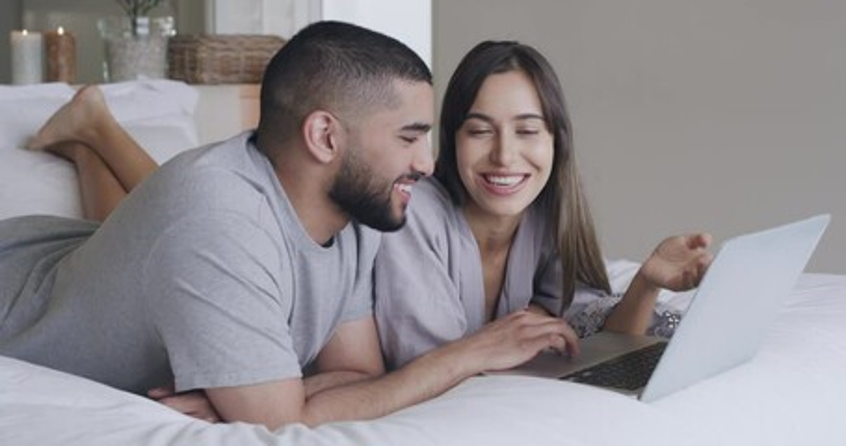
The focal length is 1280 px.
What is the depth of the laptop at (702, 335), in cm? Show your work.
Opposite edges: (550, 378), (830, 215)
True size ≈ 37.0 cm
Apparent size = √((830 - 550)² + (378 - 215)²) = 324 px
Distance from the camera = focal length · true size / apparent size = 1280 · 37.0 / 324 = 146.2 cm
